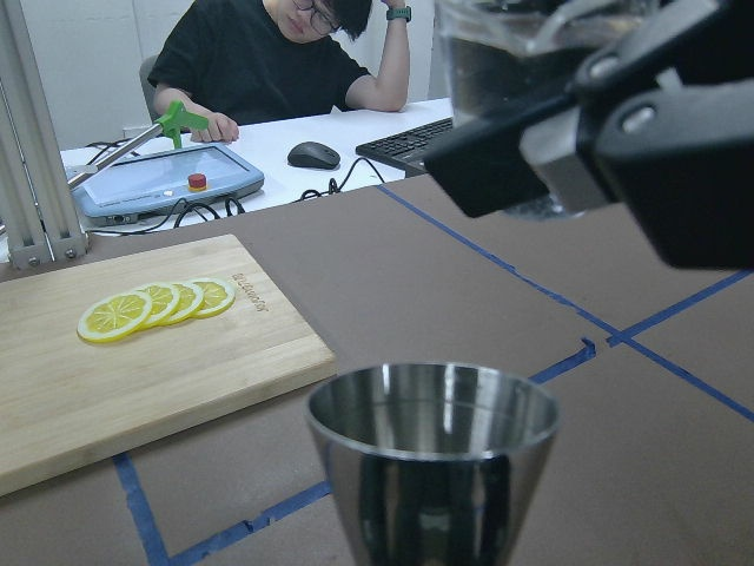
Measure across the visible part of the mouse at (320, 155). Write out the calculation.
Actual size ≈ 10.1 cm
Edge pixels: (289, 153), (339, 157)
Size in pixels = √((339 − 289)² + (157 − 153)²) = 50 px
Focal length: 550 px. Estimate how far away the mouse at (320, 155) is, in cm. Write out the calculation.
Depth = focal length × actual size / size in pixels = 550 × 10.1 / 50 = 111.1 cm
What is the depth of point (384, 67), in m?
1.433
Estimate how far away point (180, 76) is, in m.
1.373
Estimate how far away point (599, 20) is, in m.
0.100
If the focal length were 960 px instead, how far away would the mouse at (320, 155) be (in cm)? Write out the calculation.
Depth = focal length × actual size / size in pixels = 960 × 10.1 / 50 = 193.9 cm
